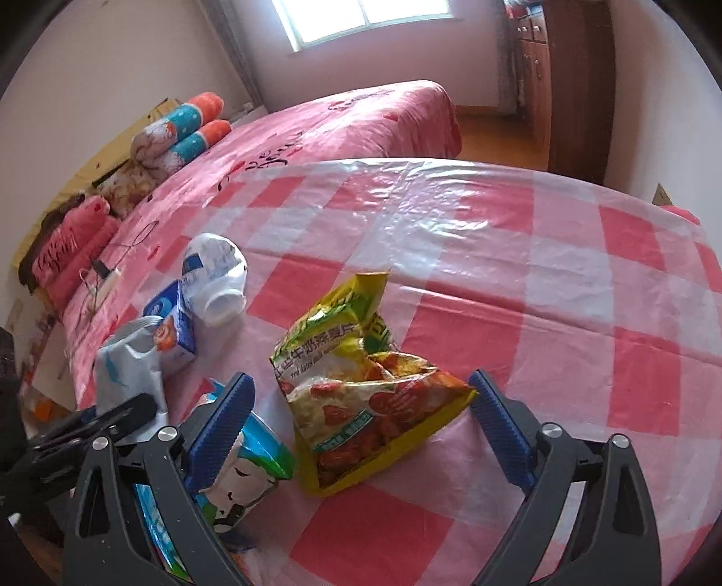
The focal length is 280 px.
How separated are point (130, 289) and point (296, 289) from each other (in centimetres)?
68.1

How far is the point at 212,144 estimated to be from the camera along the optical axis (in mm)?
1479

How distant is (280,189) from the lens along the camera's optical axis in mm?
281

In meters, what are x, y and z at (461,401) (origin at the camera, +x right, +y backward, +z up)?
(0.036, -0.093, -0.038)

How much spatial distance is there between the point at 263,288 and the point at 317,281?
45 mm

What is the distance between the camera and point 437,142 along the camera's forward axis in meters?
0.920

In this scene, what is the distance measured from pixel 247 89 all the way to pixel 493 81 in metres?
2.259

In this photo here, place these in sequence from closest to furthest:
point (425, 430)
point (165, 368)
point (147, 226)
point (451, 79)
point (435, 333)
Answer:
point (425, 430)
point (435, 333)
point (165, 368)
point (147, 226)
point (451, 79)

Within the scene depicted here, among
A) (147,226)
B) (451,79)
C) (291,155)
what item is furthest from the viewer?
(451,79)

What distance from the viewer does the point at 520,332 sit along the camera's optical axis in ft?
0.397

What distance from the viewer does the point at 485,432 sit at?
0.089 metres

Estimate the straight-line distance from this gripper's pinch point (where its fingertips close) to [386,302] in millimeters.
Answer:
45

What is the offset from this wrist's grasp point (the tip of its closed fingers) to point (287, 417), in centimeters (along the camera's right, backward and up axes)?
(-4.1, -0.2, -2.5)

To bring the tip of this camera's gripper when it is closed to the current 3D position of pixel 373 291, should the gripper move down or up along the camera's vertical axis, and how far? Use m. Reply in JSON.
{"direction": "up", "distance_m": 0.040}

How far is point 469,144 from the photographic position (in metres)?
1.398

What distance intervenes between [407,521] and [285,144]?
89.4 cm

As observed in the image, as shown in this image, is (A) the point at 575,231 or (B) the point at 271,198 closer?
(A) the point at 575,231

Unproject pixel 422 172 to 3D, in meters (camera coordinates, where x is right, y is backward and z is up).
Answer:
(0.051, -0.222, 0.110)

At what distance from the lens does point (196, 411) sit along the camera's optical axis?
7.8cm

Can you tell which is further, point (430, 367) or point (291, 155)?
point (291, 155)

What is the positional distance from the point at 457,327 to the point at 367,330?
0.047 metres

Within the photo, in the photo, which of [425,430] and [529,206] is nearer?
[425,430]

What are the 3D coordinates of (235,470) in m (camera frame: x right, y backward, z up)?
(-0.054, -0.091, -0.072)

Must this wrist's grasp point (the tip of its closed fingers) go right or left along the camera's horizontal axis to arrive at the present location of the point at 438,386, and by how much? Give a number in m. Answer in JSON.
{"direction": "right", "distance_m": 0.026}

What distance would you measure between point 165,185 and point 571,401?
70.73 inches

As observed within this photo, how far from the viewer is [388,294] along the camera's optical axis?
0.158 meters

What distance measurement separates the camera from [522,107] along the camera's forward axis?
1413mm
